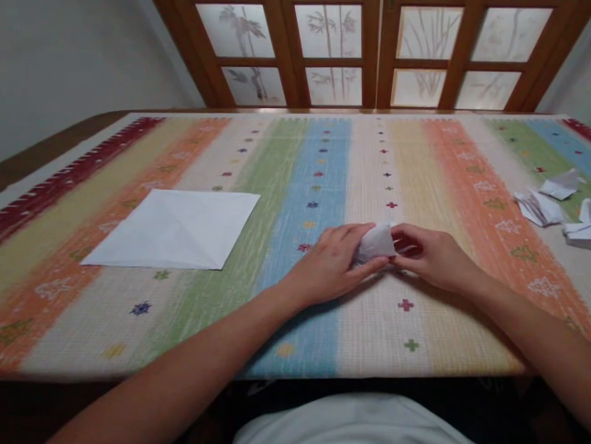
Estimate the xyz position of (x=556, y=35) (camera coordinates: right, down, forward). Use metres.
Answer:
(1.545, -1.488, 1.313)

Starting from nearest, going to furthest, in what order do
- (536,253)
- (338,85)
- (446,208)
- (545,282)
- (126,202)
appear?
(545,282), (536,253), (446,208), (126,202), (338,85)

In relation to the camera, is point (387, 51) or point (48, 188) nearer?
point (48, 188)

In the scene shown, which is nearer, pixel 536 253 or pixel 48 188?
pixel 536 253

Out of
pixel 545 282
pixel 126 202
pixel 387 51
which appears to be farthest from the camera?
pixel 387 51

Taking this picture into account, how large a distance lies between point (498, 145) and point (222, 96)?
7.406ft

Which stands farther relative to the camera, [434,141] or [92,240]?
[434,141]

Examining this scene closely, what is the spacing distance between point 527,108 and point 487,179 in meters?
2.14

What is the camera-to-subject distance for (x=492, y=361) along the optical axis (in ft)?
0.97

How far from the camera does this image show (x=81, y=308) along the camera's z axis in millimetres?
462

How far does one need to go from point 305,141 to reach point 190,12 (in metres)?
1.91

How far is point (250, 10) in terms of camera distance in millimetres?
1744

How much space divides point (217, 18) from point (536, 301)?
8.157ft

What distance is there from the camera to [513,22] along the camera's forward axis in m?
1.36

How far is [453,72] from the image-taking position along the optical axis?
1764 millimetres

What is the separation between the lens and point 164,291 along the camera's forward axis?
1.487 feet

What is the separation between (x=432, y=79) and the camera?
184.3cm

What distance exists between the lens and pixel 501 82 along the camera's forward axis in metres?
1.72

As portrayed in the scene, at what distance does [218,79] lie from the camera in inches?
86.38

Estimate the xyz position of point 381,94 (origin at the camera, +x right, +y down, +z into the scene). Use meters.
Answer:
(0.656, -1.304, 2.033)

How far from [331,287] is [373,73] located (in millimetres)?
2248

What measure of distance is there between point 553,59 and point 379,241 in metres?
2.37

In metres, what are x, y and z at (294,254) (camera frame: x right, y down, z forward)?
(0.001, 0.066, 0.463)
